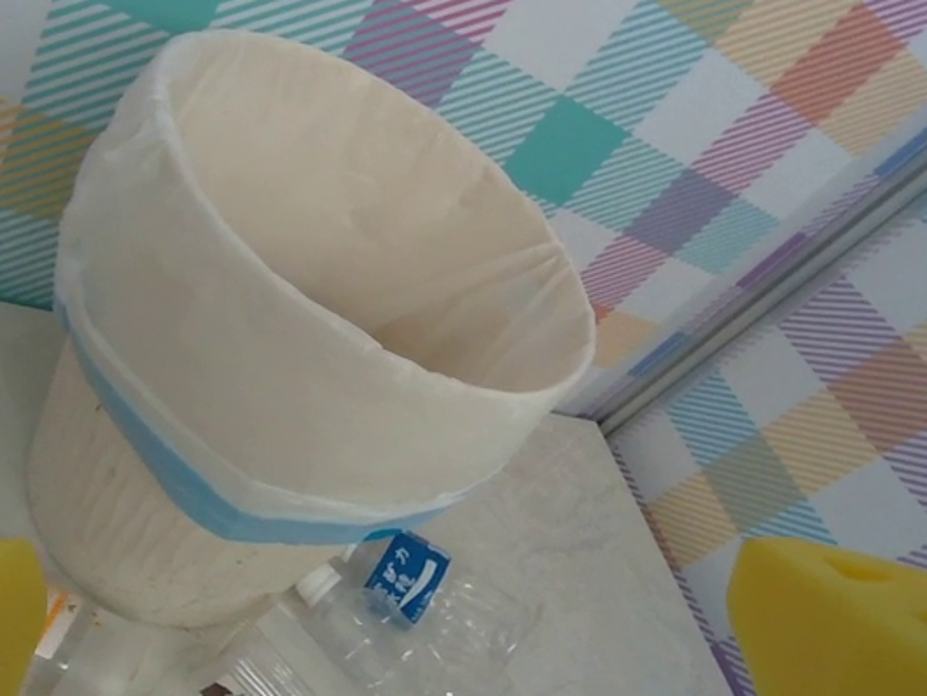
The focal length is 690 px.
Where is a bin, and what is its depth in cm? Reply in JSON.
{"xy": [233, 348], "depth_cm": 26.6}
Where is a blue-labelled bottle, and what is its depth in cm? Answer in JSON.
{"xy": [411, 579], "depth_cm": 50.9}
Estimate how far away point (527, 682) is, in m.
0.573
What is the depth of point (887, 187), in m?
0.709
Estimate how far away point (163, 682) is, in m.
0.419
